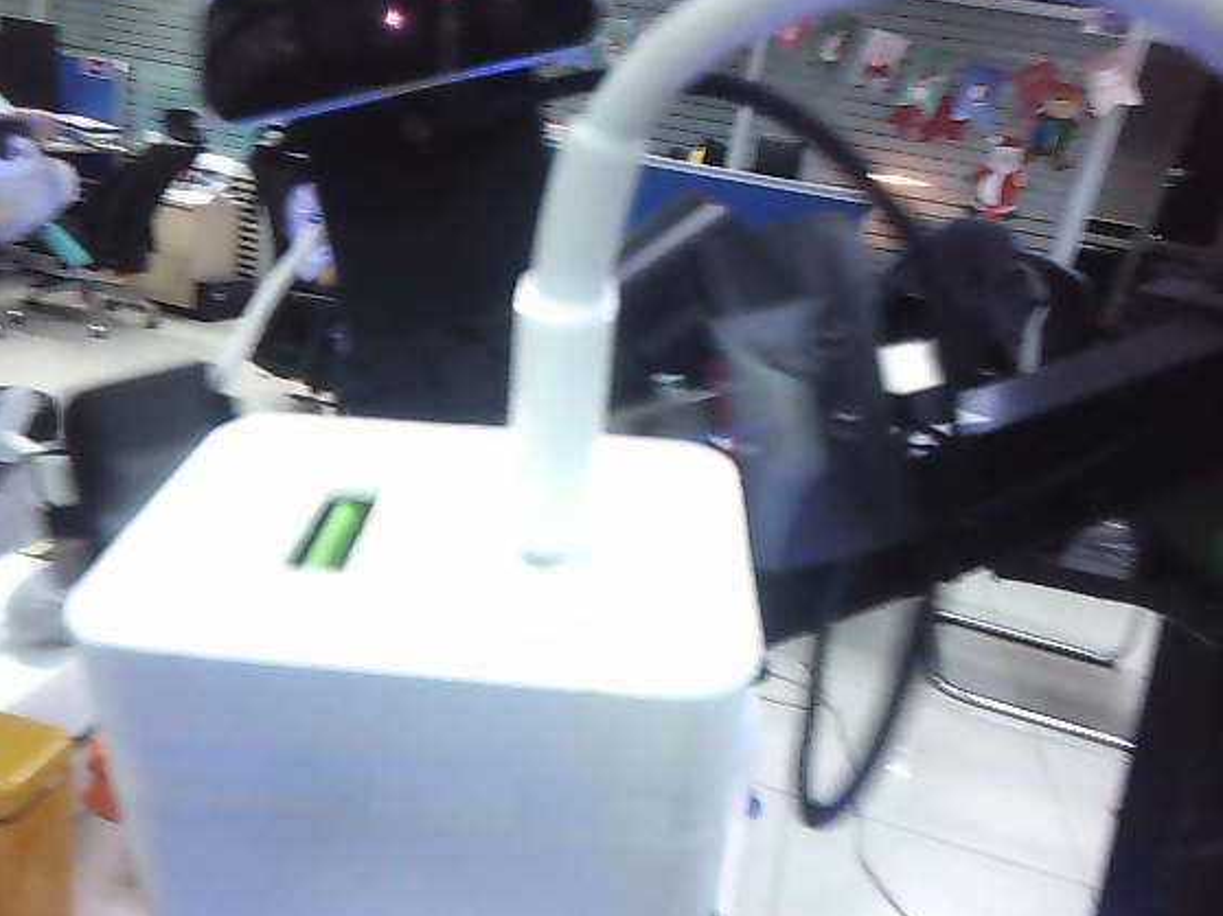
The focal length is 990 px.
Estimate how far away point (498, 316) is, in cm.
21.3
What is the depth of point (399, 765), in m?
0.07
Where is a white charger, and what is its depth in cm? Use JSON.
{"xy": [424, 722], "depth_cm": 6.3}
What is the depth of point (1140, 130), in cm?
392.1
